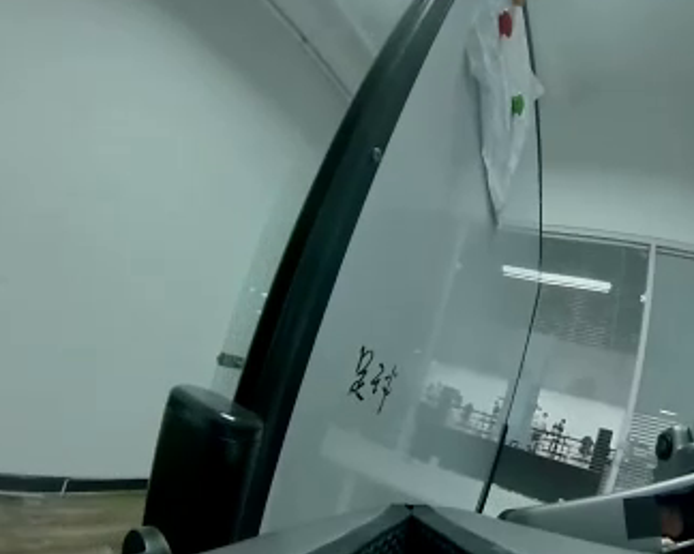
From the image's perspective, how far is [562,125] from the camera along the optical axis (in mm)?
2096

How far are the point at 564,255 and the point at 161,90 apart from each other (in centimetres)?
256.2

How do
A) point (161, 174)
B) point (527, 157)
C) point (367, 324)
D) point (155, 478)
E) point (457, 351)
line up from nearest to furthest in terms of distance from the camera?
point (155, 478)
point (367, 324)
point (457, 351)
point (527, 157)
point (161, 174)

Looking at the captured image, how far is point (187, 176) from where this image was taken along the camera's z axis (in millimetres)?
1897

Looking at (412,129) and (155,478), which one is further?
(412,129)

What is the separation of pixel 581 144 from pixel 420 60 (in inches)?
100.93

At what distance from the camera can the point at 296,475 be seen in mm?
120

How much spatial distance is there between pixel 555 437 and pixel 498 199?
1683mm

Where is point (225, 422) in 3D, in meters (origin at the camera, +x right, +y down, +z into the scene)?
(-0.035, 0.039, 0.083)

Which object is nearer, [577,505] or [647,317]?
[577,505]

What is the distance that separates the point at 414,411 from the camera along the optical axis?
0.22 metres

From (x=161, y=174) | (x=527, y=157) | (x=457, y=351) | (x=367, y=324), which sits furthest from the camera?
(x=161, y=174)

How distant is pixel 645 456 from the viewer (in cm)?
103.0

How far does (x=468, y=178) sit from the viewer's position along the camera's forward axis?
24.8 centimetres

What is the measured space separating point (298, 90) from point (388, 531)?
9.510 ft

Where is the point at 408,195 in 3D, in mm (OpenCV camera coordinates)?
(32, -44, 172)

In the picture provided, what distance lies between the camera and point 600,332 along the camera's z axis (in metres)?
1.44

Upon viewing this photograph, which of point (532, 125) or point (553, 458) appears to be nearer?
point (532, 125)

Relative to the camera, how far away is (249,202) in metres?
2.23

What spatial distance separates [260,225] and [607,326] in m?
2.29

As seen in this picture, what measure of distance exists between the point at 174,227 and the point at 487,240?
1925mm

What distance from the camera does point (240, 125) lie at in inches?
84.45

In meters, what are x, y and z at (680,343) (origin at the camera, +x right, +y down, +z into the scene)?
(1.753, 0.265, 1.150)
